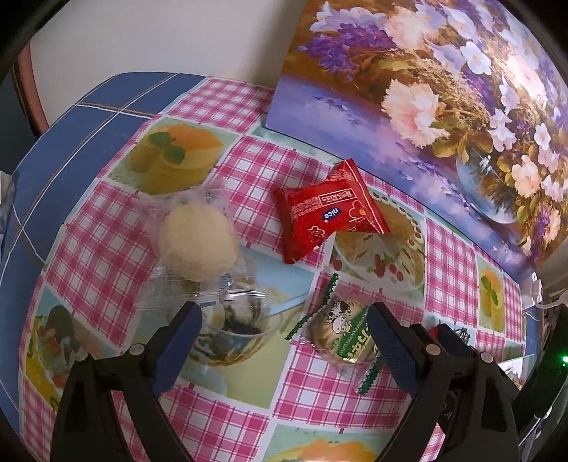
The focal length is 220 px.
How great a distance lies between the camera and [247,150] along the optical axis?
0.704 ft

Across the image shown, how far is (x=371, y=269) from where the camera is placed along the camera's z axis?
7.32 inches

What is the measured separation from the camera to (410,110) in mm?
169

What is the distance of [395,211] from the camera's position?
0.22 meters

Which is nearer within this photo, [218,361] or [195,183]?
[218,361]

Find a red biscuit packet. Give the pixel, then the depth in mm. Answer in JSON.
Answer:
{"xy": [327, 217], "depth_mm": 146}

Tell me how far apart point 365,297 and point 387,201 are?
11.9 cm

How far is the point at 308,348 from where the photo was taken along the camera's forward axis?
14.9cm

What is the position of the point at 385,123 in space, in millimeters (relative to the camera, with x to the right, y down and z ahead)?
(110, -131, 191)

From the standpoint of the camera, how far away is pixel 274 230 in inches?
7.17

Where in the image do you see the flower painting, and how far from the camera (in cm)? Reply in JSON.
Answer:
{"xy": [444, 107], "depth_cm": 14.9}

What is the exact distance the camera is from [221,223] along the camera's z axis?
0.467 feet

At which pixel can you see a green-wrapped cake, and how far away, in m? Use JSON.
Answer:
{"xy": [339, 338], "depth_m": 0.137}

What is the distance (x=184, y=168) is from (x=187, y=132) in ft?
0.20

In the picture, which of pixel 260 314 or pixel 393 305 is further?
pixel 393 305

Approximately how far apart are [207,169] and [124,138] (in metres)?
0.14

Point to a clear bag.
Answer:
(199, 242)

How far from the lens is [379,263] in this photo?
19.1 centimetres

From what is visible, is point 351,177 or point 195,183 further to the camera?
point 195,183

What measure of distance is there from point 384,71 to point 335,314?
0.23 metres

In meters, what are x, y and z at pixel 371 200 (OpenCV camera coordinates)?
(0.069, -0.034, 0.158)
